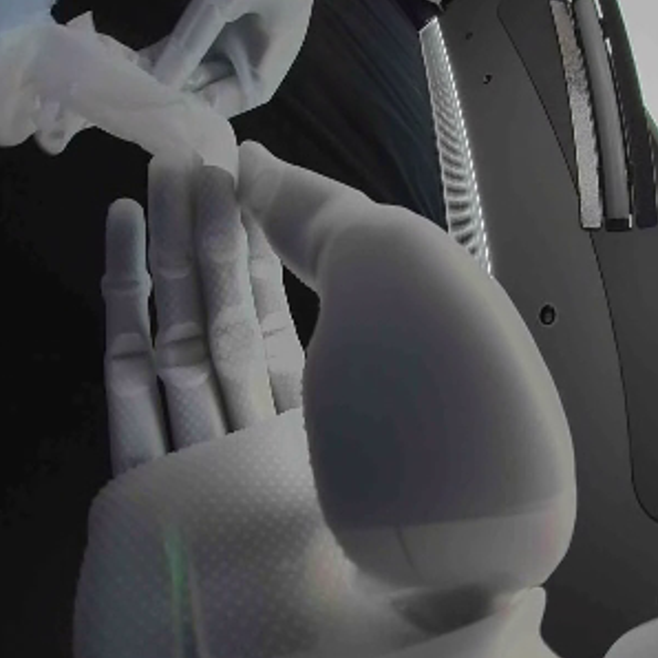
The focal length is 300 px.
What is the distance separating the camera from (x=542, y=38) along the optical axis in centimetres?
120.2

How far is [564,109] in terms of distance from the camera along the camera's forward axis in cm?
110.1

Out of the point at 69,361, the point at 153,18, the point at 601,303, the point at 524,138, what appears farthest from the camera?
the point at 524,138

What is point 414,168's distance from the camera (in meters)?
1.41

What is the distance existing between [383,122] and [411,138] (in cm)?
28.4

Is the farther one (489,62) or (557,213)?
(489,62)

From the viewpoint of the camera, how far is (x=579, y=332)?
39.16 inches

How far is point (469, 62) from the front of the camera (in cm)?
165.3

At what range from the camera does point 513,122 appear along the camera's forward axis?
135.3 cm

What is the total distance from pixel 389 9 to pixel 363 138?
57.98 inches

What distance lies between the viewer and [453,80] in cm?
174.1

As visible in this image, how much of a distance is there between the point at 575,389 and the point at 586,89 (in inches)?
39.97

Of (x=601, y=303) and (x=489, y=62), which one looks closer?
(x=601, y=303)

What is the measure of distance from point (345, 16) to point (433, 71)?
3.389 feet

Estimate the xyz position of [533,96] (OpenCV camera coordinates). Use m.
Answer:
(1.211, -1.045, 1.258)

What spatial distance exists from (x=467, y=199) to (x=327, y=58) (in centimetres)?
98.6

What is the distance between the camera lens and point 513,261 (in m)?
1.28

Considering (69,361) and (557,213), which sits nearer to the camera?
(69,361)

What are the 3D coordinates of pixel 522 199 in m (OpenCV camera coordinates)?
(1.006, -0.504, 1.278)

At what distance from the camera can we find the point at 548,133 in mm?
1180

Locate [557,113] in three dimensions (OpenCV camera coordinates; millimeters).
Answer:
(1256, -886, 1140)

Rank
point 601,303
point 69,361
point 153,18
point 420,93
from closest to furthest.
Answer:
1. point 69,361
2. point 153,18
3. point 601,303
4. point 420,93

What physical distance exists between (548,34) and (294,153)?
1849 millimetres
